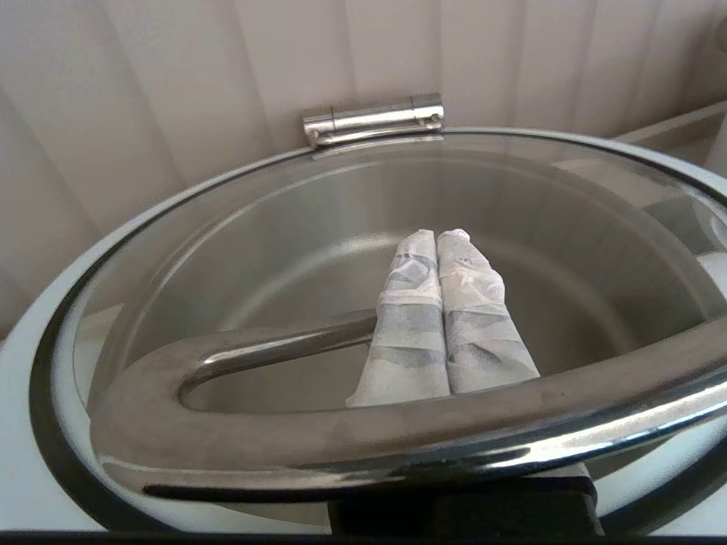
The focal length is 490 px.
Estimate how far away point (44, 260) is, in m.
0.398
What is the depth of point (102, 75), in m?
0.344
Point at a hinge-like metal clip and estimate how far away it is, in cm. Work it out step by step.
Location: (333, 126)
Edges: (303, 129), (443, 110)
Apparent span = sqrt((443 - 303)**2 + (129 - 110)**2) = 141 px
Actual span ~ 12.1 cm
Depth = focal length * actual span / apparent span = 490 * 12.1 / 141 = 42.0 cm
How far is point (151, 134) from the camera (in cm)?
37.7
